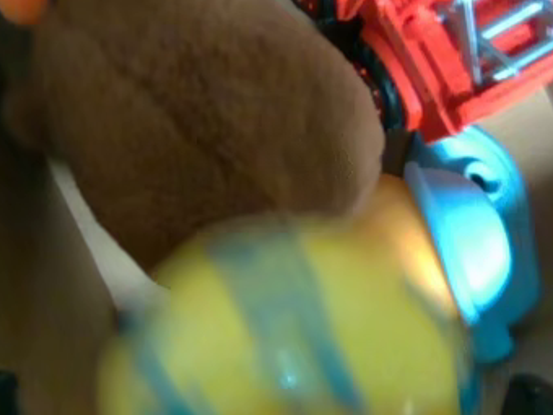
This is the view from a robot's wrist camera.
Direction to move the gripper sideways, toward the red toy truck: right.
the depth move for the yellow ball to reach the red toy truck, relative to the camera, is farther
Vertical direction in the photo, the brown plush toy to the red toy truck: up.
